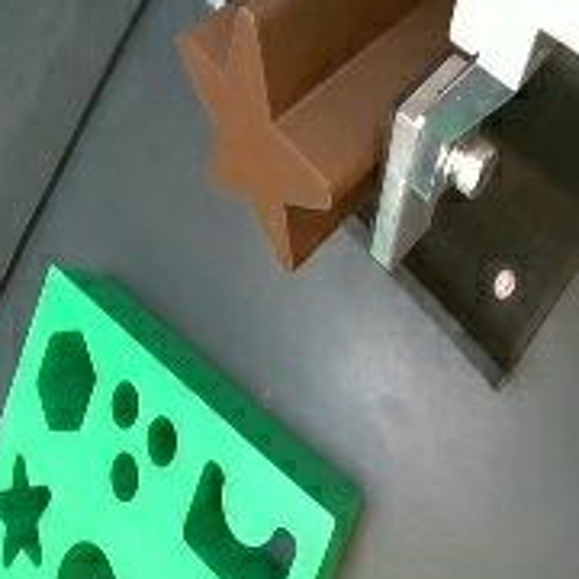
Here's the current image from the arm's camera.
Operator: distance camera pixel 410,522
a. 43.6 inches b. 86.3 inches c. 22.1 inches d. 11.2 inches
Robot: d
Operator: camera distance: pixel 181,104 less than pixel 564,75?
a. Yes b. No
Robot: b
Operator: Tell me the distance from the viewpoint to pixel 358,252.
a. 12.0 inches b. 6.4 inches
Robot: a
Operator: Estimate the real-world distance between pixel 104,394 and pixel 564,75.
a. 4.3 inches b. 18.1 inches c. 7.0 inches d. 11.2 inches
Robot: d
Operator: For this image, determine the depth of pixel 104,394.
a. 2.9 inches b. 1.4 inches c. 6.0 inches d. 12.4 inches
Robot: d
